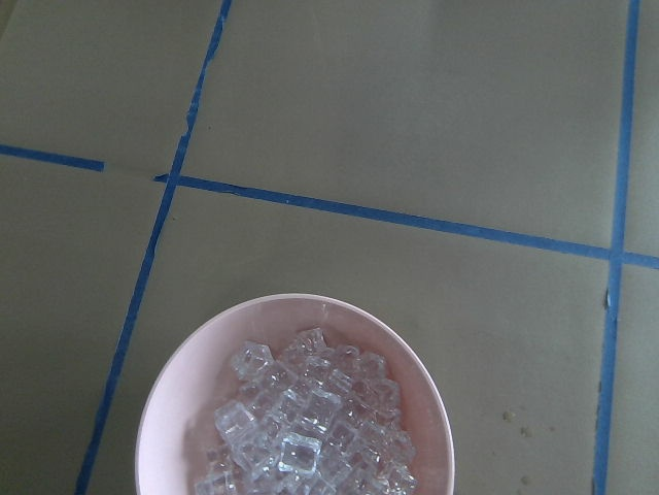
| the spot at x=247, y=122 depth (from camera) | 0.46 m |
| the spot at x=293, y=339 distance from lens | 0.38 m |
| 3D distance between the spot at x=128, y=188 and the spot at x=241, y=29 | 0.20 m |
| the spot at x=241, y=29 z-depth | 0.49 m |
